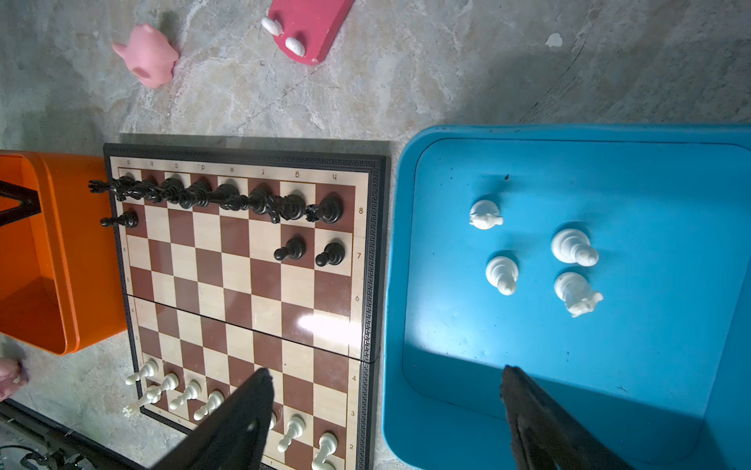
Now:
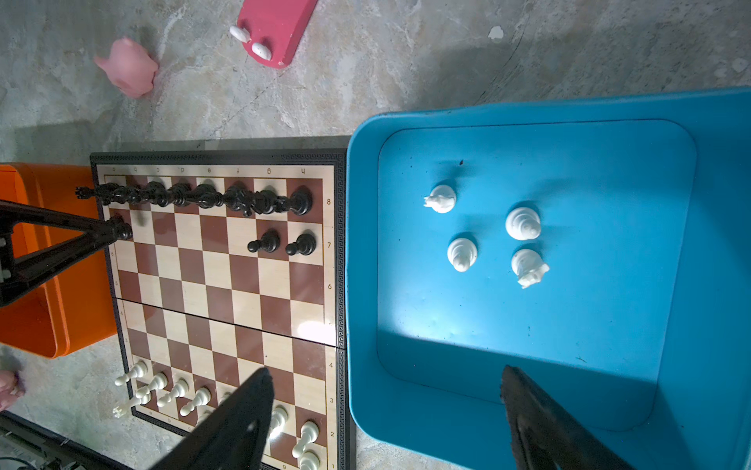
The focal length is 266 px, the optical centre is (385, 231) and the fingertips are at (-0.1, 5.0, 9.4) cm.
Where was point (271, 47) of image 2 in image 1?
[305, 42]
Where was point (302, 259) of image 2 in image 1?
[329, 268]
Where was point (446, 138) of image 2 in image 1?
[492, 151]
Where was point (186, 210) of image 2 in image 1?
[205, 210]
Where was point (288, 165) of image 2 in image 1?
[318, 170]
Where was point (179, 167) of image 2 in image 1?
[200, 164]
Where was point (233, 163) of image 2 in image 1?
[258, 164]
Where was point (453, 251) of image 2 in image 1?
[494, 271]
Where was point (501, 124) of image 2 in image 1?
[555, 139]
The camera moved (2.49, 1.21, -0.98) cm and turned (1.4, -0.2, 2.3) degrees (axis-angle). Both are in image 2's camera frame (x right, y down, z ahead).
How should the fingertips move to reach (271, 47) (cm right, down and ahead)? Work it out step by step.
In image 1: (305, 42)
Lens distortion: small
Without the rotation = (305, 42) rotated by (-1.4, 0.2, -2.3) degrees = (300, 55)
Parallax in x = 300 - 271 = 29 px
Pixels from centre = 300 - 385 = -85 px
Depth = (focal length * move right - pixels from centre * move ahead) / parallax = (266 * 2.49 - (-85) * (-0.98)) / 29 = (662.34 - 83.3) / 29 = 579.04 / 29 = 20.0 cm
Right of the camera: about -8.7 cm
Down from the camera: about -13.1 cm
Offset = (right, down, depth) - fingertips = (-8.7, -13.1, 20.0) - (-0.1, 5.0, 9.4) = (-8.6, -18.1, 10.6) cm
Would the fingertips close on that exact spot? no
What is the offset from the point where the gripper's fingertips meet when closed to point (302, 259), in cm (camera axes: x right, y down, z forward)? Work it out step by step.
In image 1: (329, 268)
Lens distortion: small
Without the rotation = (329, 268) rotated by (-1.4, 0.2, -2.3) degrees = (331, 277)
Parallax in x = 331 - 302 = 29 px
Pixels from centre = 331 - 385 = -54 px
Depth = (focal length * move right - pixels from centre * move ahead) / parallax = (266 * 2.49 - (-54) * (-0.98)) / 29 = (662.34 - 52.92) / 29 = 609.42 / 29 = 21.0 cm
Right of the camera: about -6.6 cm
Down from the camera: about 2.0 cm
Offset = (right, down, depth) - fingertips = (-6.6, 2.0, 21.0) - (-0.1, 5.0, 9.4) = (-6.5, -3.0, 11.6) cm
Would the fingertips close on that exact spot? no
